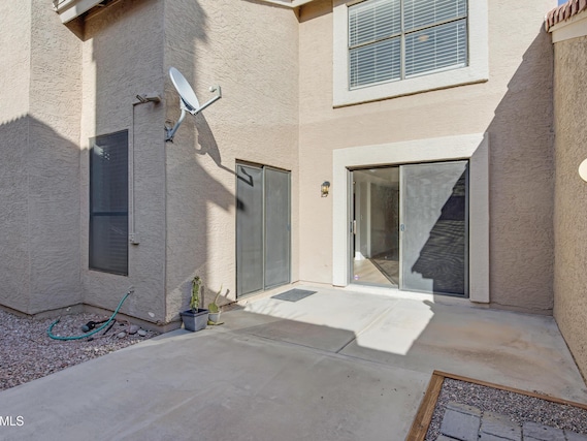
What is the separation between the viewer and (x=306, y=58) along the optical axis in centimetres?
928

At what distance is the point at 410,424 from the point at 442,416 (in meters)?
0.37

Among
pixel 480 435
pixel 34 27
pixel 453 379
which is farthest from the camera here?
pixel 34 27

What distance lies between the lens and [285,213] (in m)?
8.71

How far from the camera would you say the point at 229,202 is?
683 centimetres

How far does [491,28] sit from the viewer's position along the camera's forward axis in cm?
721

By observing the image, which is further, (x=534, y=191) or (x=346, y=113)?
(x=346, y=113)

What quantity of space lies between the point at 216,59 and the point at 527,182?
6570 millimetres

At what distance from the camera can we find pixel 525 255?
271 inches

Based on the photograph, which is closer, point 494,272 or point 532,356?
point 532,356

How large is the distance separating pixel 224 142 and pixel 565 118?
5.81 meters

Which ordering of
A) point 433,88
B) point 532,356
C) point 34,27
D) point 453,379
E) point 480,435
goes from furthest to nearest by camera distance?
point 433,88, point 34,27, point 532,356, point 453,379, point 480,435

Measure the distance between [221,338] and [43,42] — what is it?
634 cm

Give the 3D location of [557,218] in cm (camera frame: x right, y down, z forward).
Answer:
(468, -4, 623)

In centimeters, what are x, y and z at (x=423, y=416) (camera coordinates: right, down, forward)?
(123, 186, 328)

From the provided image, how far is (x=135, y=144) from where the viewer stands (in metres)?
5.86

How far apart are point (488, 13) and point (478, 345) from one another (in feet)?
21.7

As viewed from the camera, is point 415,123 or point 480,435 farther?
point 415,123

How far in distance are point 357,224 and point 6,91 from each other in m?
8.49

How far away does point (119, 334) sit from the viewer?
5489 millimetres

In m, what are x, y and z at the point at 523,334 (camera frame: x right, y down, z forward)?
(3.73, 1.85, 5.68)

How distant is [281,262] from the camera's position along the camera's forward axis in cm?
853

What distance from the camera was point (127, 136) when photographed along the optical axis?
6027mm
